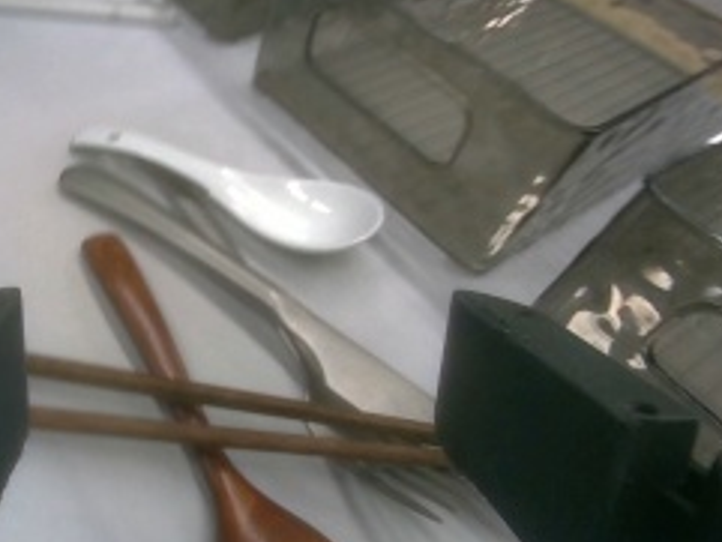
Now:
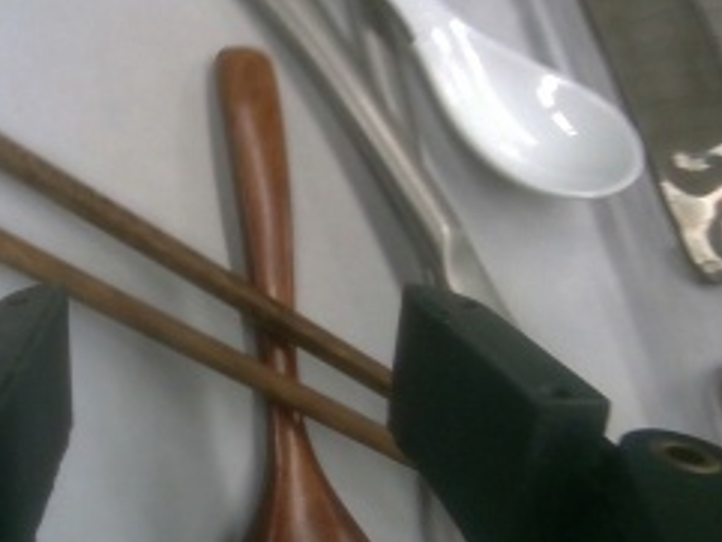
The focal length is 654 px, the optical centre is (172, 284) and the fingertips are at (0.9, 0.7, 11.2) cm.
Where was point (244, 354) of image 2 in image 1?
[163, 421]
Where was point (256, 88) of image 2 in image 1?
[115, 256]
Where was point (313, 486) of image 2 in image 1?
[247, 496]
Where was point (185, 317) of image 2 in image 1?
[110, 410]
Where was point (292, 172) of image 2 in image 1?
[157, 298]
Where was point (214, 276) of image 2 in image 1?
[124, 378]
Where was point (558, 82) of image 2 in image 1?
[302, 183]
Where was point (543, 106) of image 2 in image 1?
[302, 201]
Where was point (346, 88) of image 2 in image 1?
[178, 237]
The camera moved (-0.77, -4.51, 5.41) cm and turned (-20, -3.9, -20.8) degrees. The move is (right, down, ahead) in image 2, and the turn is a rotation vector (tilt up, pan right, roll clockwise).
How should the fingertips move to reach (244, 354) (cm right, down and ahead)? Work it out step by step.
Match in image 1: (163, 421)
Lens distortion: small
With the camera's turn undone = (163, 421) rotated by (20, 3.9, 20.8) degrees = (200, 191)
Disparity in y = 191 - 354 = -163 px
Pixels from centre = 191 - 284 = -93 px
Depth = (focal length * move down - pixels from centre * move ahead) / disparity = (654 * (-4.51) - (-93) * 5.41) / (-163) = (-2949.54 - (-503.13)) / (-163) = -2446.41 / (-163) = 15.0 cm
Right of the camera = (x - centre x) * depth / focal length = (244 - 172) * 15.0 / 654 = 1.7 cm
Down from the camera = (y - centre y) * depth / focal length = (354 - 284) * 15.0 / 654 = 1.6 cm
Offset = (right, down, depth) - fingertips = (1.7, 1.6, 15.0) - (0.9, 0.7, 11.2) = (0.8, 0.9, 3.8) cm
Would closing now pinch that exact spot? no
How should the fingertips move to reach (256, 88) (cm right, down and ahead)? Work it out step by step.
Match in image 1: (115, 256)
Lens distortion: small
With the camera's turn undone = (115, 256) rotated by (20, 3.9, 20.8) degrees = (215, 7)
Disparity in y = 7 - 88 = -81 px
Pixels from centre = 7 - 284 = -277 px
Depth = (focal length * move down - pixels from centre * move ahead) / disparity = (654 * (-4.51) - (-277) * 5.41) / (-81) = (-2949.54 - (-1498.57)) / (-81) = -1450.97 / (-81) = 17.9 cm
Right of the camera = (x - centre x) * depth / focal length = (256 - 172) * 17.9 / 654 = 2.3 cm
Down from the camera = (y - centre y) * depth / focal length = (88 - 284) * 17.9 / 654 = -5.4 cm
Offset = (right, down, depth) - fingertips = (2.3, -5.4, 17.9) - (0.9, 0.7, 11.2) = (1.4, -6.1, 6.7) cm
Would closing now pinch that exact spot? no
